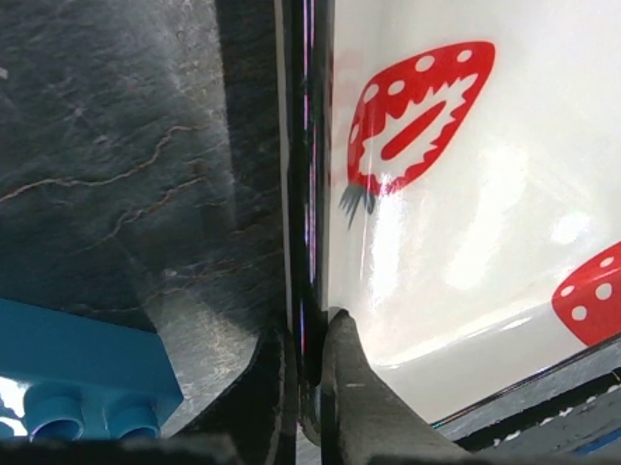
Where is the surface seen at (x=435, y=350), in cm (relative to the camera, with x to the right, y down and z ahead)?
(3.9, 3.7, 18.8)

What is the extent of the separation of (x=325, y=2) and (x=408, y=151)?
4.1 cm

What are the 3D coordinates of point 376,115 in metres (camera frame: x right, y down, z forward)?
(0.013, -0.023, 0.119)

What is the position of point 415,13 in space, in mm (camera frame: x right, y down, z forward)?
(19, -39, 109)

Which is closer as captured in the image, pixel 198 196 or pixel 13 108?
pixel 13 108

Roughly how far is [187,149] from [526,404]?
217 mm

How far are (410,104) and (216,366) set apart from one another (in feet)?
0.255

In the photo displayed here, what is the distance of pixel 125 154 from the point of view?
0.104m

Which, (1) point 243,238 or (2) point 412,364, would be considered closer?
(1) point 243,238

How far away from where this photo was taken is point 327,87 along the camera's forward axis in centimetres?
10.9

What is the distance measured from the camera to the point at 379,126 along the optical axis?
121 millimetres

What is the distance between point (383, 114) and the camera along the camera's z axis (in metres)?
0.120

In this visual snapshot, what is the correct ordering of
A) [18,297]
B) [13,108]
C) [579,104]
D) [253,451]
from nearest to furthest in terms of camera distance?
[253,451], [13,108], [18,297], [579,104]

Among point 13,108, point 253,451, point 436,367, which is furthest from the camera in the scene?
point 436,367

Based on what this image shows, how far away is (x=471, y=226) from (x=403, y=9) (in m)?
0.067

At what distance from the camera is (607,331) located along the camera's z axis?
0.781ft

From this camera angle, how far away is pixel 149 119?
10.2 centimetres

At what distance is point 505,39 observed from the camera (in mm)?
122

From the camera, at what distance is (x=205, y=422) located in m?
0.084

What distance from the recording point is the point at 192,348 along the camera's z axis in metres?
0.141

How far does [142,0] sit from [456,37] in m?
0.059

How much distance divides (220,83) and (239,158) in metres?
0.016

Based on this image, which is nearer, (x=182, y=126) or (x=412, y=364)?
(x=182, y=126)
